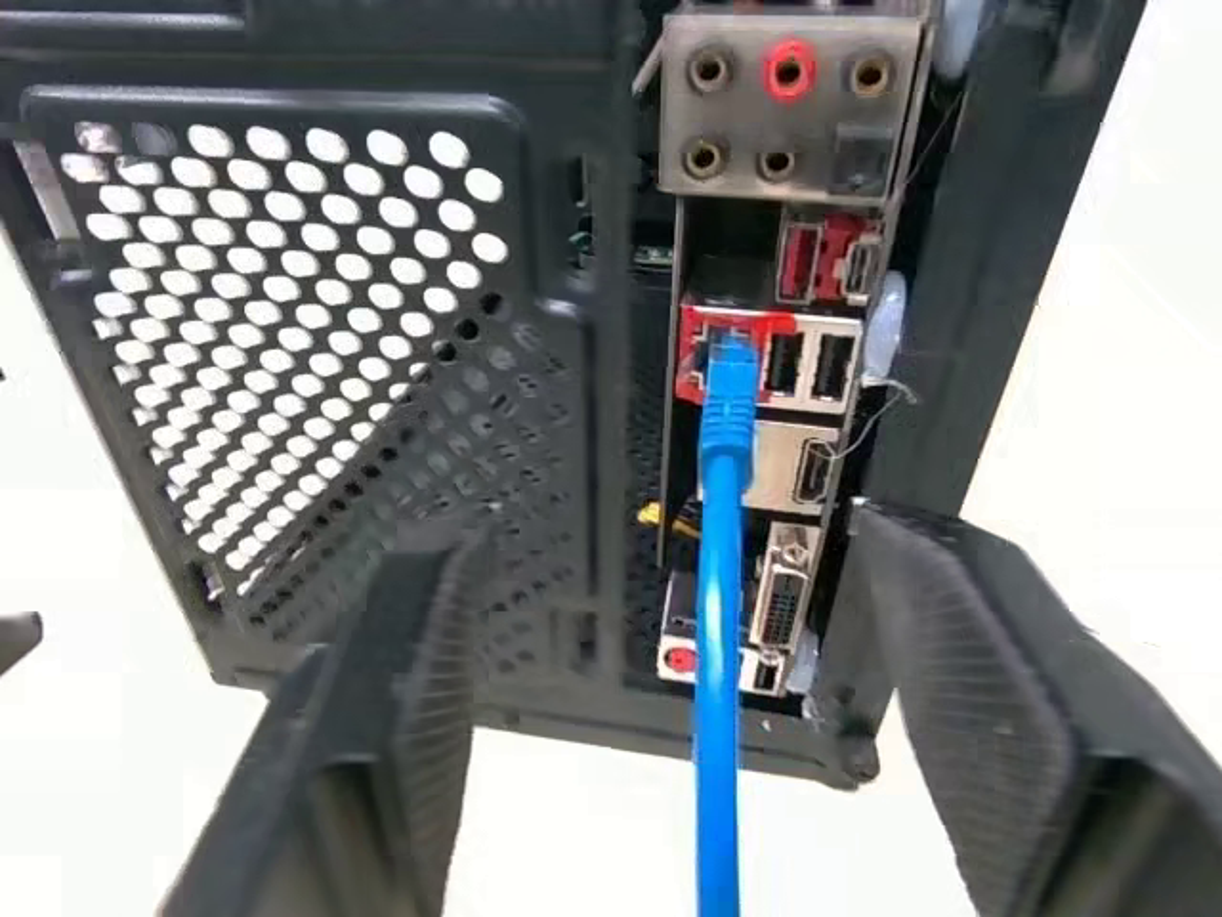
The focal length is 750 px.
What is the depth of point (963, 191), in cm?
12.0
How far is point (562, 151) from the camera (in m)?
0.122
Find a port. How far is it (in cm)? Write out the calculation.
Location: (829, 386)
Endpoints: (827, 399), (838, 335)
Span in the image = √((838 - 827)² + (399 - 335)²) = 65 px
True span ≈ 1.2 cm
Depth = focal length · true span / span in the image = 750 · 1.2 / 65 = 13.8 cm
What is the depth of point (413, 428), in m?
0.160
